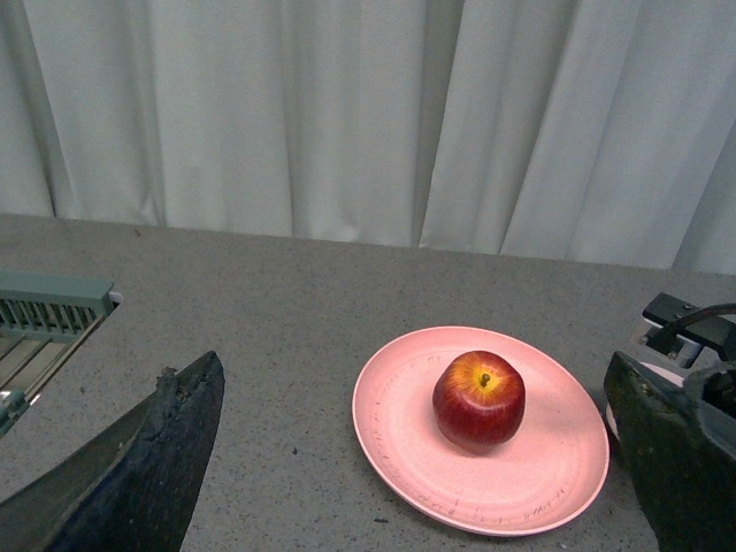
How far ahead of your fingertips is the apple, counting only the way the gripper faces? 19.7 centimeters
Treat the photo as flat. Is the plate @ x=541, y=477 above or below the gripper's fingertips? below
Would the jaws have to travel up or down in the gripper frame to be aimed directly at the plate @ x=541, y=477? down
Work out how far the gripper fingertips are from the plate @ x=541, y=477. 35.2 centimeters
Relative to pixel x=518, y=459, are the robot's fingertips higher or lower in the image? higher
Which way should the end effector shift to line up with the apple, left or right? right
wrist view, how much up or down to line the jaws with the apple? down 20.0 centimeters
